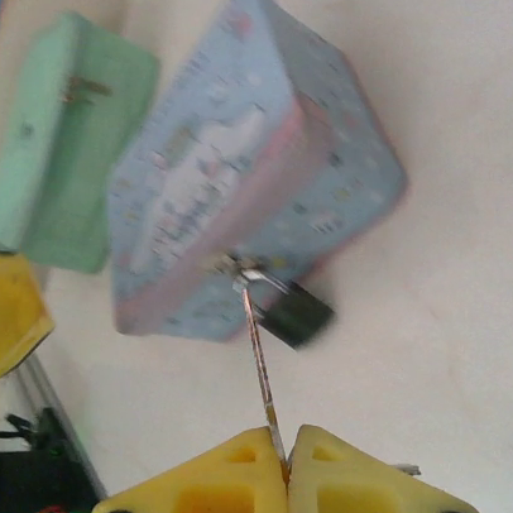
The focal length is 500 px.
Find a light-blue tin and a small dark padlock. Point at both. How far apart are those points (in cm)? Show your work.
Light-blue tin: pixel (245, 166), depth ≈ 22.3 cm
Small dark padlock: pixel (297, 315), depth ≈ 25.9 cm
Difference across the image ≈ 7.4 cm
Depth difference = 25.9 - 22.3 = 3.6 cm
Total distance = √(difference across the image² + depth difference²) = √(7.4² + 3.6²) = 8.2 cm
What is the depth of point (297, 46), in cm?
24.1
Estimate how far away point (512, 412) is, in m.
0.19
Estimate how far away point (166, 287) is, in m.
0.26
